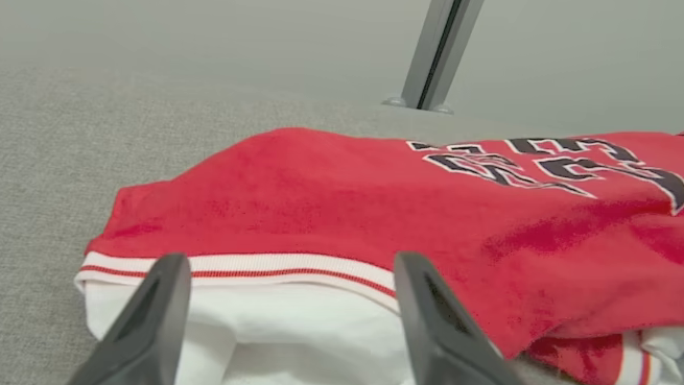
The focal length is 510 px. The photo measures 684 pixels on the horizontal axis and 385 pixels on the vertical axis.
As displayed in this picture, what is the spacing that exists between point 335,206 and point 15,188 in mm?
162

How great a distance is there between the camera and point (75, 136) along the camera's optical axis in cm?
28.7

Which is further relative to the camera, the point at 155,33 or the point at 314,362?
the point at 155,33

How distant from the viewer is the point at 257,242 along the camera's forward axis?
0.598 ft

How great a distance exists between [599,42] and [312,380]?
28.76 inches

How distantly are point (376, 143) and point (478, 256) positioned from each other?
7.6 centimetres

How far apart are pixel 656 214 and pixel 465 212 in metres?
0.11

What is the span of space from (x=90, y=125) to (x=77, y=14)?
453 millimetres

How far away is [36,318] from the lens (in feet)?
0.59

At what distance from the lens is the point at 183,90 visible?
0.37m

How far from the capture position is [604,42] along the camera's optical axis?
744 millimetres

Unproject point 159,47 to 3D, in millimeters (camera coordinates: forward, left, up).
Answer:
(697, 247, 197)

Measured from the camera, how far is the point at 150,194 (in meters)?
0.20

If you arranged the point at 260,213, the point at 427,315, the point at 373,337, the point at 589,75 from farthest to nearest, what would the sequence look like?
the point at 589,75
the point at 260,213
the point at 373,337
the point at 427,315

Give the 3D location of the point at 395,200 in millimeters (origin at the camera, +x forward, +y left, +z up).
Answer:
(200, -21, -4)

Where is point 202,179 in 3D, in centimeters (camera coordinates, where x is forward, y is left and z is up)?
(20.0, 5.4, 0.5)

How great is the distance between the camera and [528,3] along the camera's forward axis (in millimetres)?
708

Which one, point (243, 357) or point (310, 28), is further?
point (310, 28)

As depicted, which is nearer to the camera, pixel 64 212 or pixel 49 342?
pixel 49 342

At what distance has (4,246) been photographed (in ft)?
0.67

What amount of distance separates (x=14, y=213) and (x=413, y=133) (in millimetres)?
262

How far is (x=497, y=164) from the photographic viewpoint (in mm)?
265

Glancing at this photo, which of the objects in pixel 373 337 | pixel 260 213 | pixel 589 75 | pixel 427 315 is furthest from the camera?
pixel 589 75
